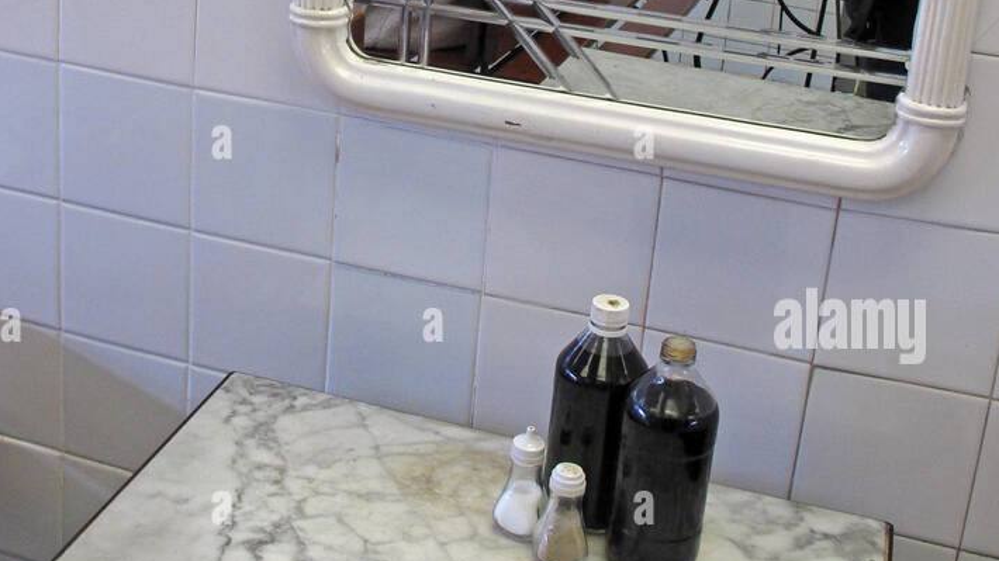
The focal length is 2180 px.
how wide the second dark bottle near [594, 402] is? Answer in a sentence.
A gripper closing on the second dark bottle near [594, 402] needs an opening of about 0.2 feet.
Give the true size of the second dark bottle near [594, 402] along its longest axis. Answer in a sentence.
Taking its longest dimension, the second dark bottle near [594, 402] measures about 0.7 feet.
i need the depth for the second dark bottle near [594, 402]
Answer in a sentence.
Looking through the camera, the second dark bottle near [594, 402] is about 6.5 feet away.
